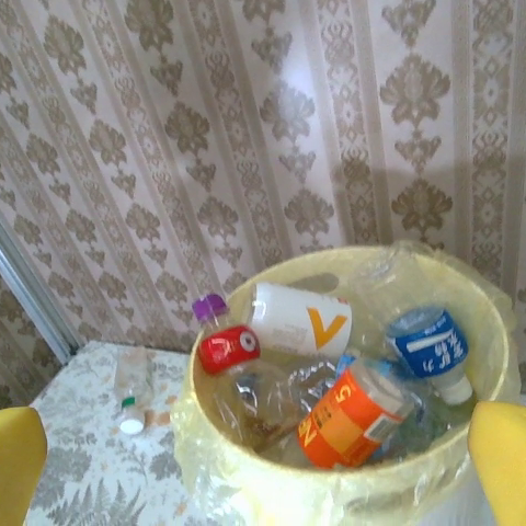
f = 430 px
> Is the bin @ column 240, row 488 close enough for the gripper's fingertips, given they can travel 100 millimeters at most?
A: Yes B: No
B
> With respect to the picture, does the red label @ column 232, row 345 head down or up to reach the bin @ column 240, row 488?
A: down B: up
A
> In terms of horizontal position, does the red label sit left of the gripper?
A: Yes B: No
A
